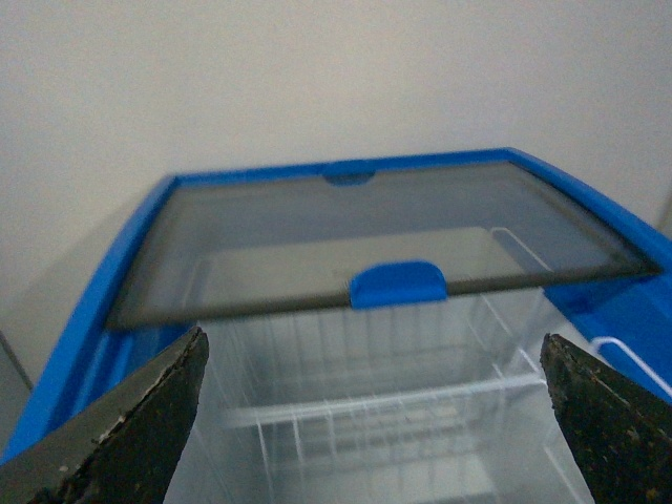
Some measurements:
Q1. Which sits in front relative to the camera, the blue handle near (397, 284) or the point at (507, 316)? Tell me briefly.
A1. The blue handle near (397, 284).

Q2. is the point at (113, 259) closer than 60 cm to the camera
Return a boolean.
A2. True

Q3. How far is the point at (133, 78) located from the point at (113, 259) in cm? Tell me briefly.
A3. 28.2 cm or so.

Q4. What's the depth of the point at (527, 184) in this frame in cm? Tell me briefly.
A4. Approximately 53.2 cm.

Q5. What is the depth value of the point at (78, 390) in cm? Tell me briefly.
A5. Around 28.2 cm.

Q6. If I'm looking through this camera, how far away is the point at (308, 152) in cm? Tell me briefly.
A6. 61.1 cm or so.

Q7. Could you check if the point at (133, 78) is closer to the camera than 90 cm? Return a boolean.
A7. True

